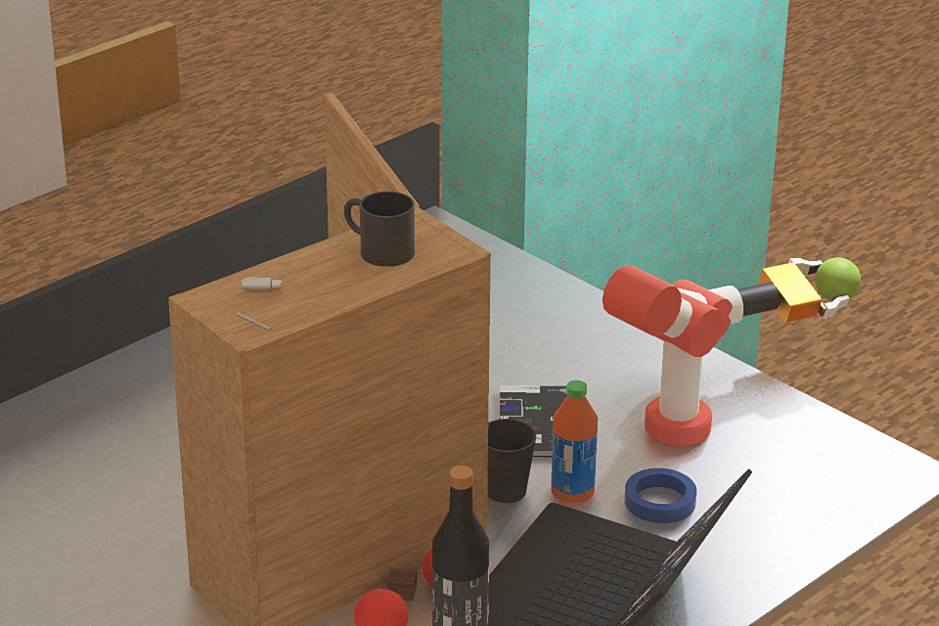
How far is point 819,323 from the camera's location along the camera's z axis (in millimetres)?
5327

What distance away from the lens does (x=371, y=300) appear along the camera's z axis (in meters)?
2.898

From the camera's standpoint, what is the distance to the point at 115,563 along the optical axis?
319.3cm

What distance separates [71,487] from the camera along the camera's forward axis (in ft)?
10.993

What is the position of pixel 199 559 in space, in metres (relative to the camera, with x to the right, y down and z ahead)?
(-0.379, 0.346, 3.097)

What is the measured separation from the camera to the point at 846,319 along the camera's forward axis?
534.3 centimetres

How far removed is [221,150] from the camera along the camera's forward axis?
19.932ft

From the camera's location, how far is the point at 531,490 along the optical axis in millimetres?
3353

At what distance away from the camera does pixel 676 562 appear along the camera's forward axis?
116.78 inches

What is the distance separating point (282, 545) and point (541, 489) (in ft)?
1.712

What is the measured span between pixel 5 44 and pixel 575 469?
9.139 ft

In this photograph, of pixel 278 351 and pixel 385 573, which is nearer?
pixel 278 351

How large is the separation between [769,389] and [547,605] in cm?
68.6

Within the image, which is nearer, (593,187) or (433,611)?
(433,611)

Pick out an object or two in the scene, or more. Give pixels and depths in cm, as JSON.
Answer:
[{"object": "bottle", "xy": [460, 559], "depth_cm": 290.5}, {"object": "laptop", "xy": [591, 568], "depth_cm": 317.0}]

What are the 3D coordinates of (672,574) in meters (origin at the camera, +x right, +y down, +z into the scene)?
(0.266, 0.343, 2.900)

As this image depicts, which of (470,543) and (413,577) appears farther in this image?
(413,577)

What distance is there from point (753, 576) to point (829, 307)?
2.001 feet
